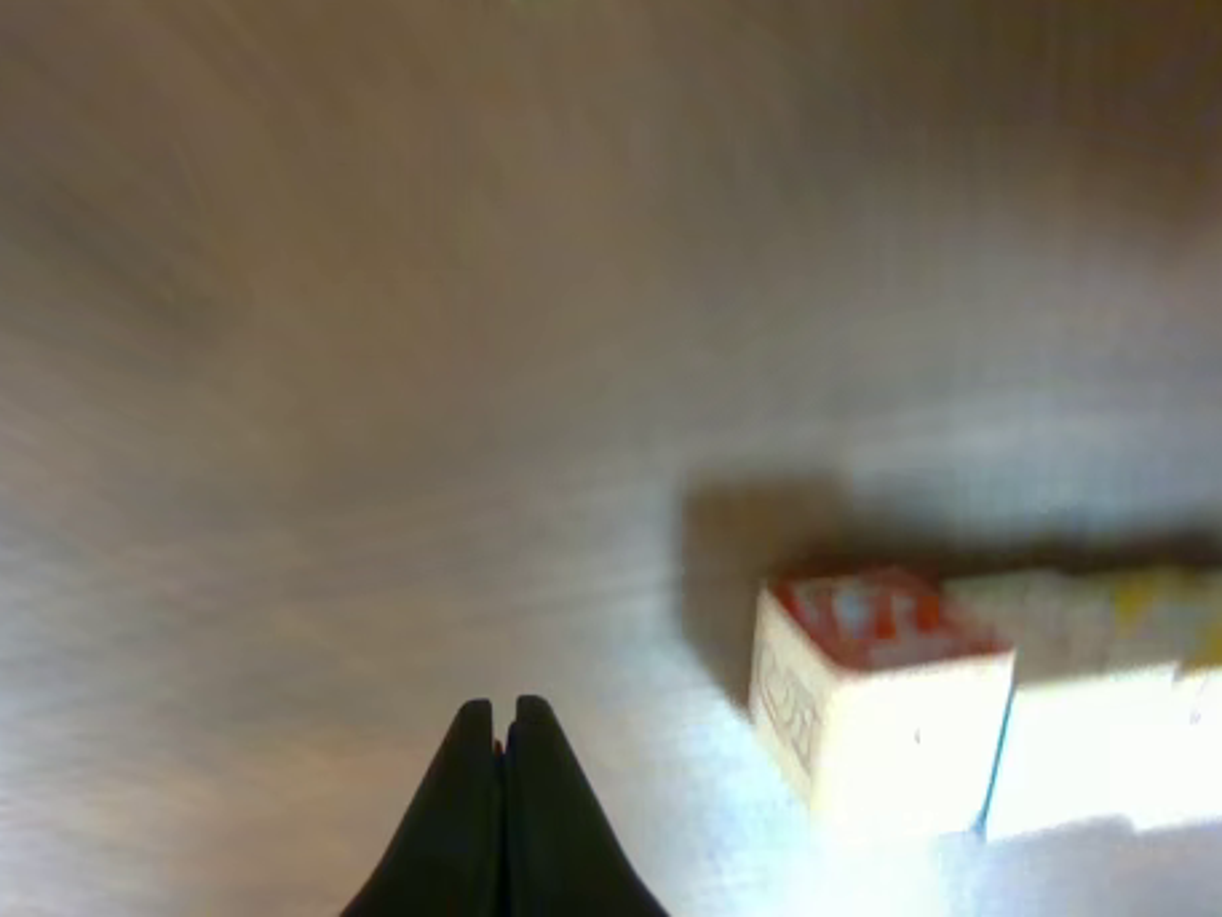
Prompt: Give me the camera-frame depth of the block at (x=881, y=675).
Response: That's 5.2 in.

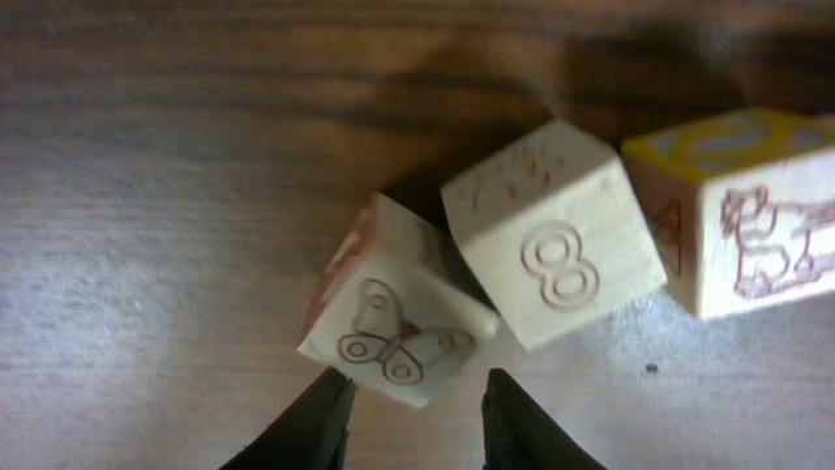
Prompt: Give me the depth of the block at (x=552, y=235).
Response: That's 2.9 in.

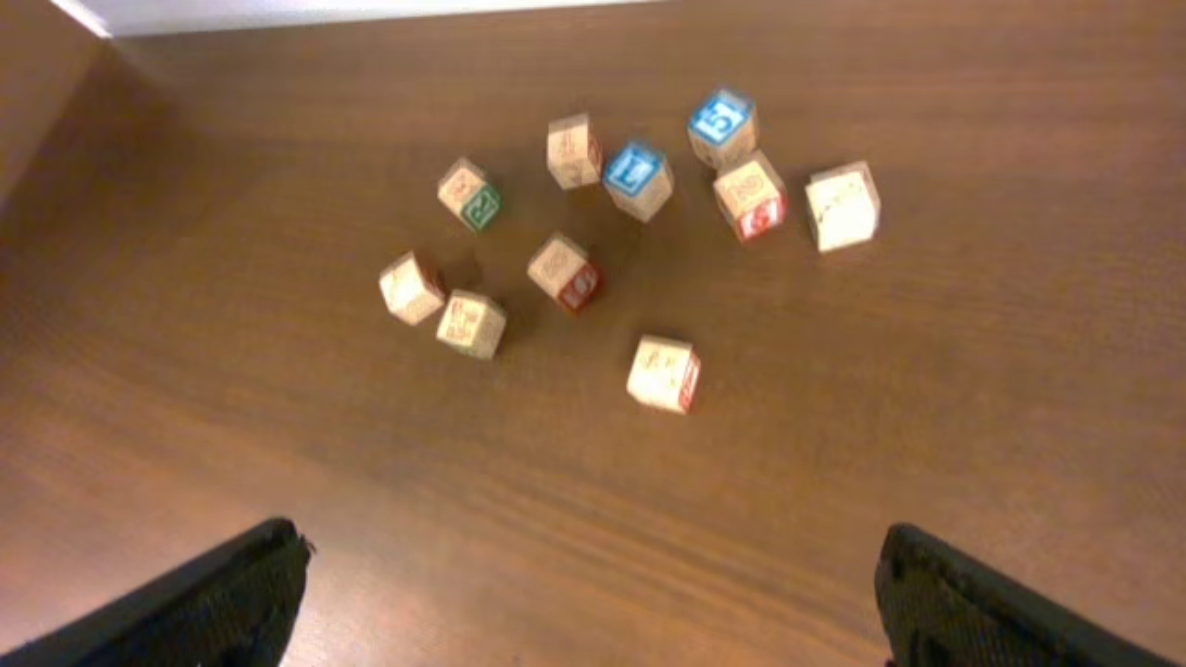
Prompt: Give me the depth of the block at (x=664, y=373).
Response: That's 13.2 in.

